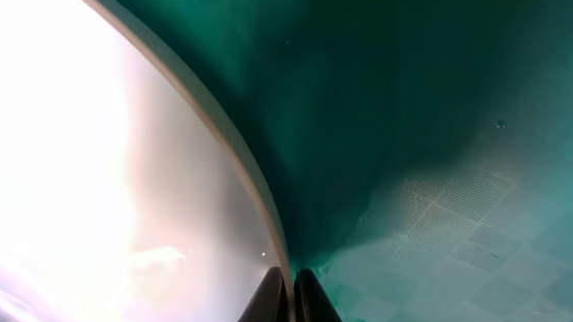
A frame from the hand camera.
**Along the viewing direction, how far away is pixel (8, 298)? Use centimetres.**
15

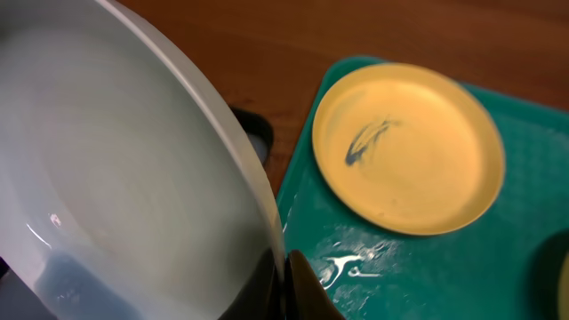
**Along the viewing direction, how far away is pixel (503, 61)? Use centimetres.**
36

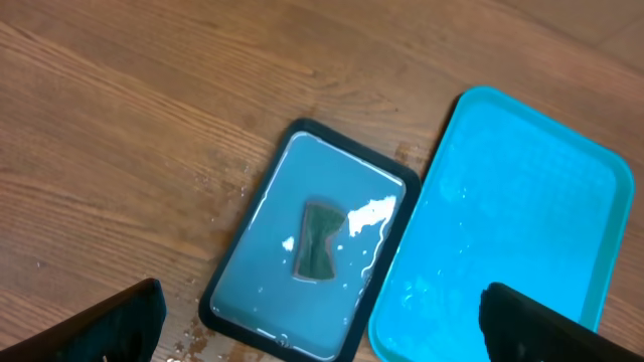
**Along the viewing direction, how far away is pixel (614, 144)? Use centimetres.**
52

